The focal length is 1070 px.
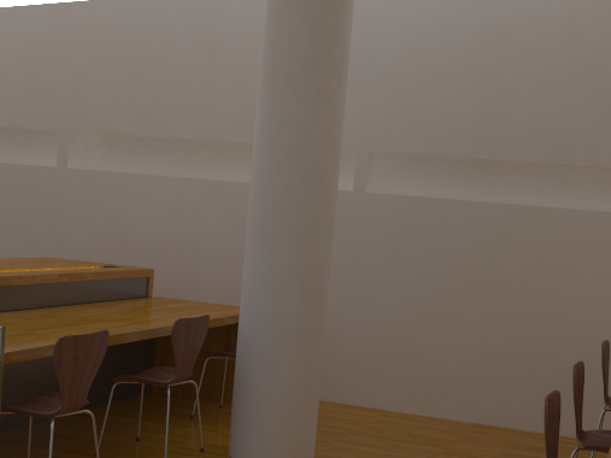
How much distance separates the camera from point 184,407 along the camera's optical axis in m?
6.33

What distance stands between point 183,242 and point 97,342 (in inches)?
124

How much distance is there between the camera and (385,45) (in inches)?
270

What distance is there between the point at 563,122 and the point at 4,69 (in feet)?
13.0

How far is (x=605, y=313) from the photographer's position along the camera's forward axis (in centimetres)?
637

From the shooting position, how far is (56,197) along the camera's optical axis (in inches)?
301

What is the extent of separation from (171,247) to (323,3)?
9.08 ft

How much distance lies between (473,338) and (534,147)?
4.02 ft

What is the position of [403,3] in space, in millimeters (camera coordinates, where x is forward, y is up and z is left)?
(6817, 1409, -612)

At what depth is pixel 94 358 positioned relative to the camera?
165 inches

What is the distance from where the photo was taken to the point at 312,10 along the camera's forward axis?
502 cm

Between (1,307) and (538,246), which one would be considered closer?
(1,307)

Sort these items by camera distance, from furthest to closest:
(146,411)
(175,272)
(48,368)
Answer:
(175,272)
(146,411)
(48,368)

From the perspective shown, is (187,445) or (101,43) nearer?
(187,445)

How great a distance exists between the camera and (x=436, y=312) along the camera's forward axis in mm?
6713

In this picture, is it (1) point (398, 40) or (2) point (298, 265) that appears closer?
(2) point (298, 265)

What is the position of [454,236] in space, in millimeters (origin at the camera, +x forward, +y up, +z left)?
(6685, -51, -934)

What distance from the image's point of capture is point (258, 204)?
510cm

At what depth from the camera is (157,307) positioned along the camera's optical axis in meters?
6.13

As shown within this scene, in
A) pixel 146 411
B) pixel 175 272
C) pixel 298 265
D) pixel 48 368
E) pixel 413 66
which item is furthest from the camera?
pixel 175 272

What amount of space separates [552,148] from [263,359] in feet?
8.13

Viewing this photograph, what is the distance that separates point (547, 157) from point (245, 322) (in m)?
2.39

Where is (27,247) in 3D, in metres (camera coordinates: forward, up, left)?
(7.72, -0.14, 2.00)
